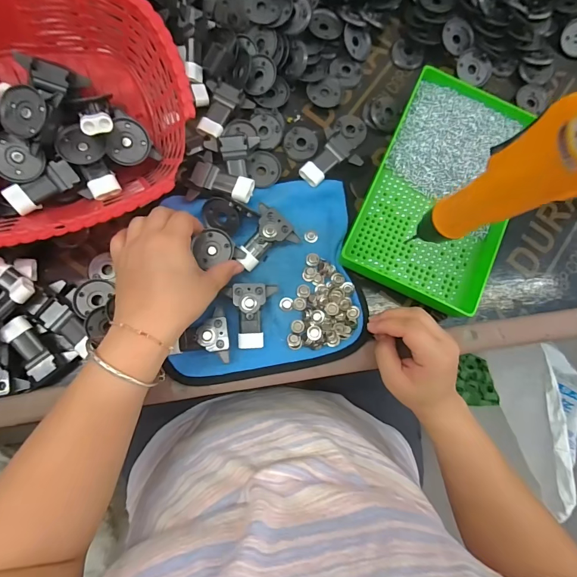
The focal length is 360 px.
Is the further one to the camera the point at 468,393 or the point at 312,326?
the point at 468,393

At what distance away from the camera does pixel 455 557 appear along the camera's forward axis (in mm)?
235

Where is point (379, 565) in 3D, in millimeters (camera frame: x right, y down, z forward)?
(57, 172, 220)

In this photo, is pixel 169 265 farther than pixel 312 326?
No

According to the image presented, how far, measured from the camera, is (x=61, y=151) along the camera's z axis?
0.324 meters

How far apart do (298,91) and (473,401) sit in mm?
984

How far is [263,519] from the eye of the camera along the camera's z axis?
0.244m

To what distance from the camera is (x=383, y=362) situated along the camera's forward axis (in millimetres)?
345

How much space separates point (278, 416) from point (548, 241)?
37.0 centimetres

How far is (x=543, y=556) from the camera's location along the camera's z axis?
31.3cm

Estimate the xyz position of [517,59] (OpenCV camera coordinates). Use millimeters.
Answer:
(280, -280, 445)

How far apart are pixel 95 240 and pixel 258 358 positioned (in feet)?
0.699

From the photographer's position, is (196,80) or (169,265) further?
(196,80)

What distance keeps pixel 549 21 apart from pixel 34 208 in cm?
63.8

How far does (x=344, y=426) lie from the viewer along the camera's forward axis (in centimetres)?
37.3

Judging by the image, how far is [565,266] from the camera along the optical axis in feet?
1.373

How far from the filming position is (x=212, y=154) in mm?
380

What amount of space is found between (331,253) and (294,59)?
0.745ft

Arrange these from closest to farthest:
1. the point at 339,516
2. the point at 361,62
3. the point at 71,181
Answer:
the point at 339,516, the point at 71,181, the point at 361,62

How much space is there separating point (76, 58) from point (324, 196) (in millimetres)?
277

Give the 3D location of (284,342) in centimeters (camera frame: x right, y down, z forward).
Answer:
(-0.4, 5.6, 36.9)

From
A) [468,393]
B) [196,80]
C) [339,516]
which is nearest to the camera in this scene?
[339,516]

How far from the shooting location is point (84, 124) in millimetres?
303
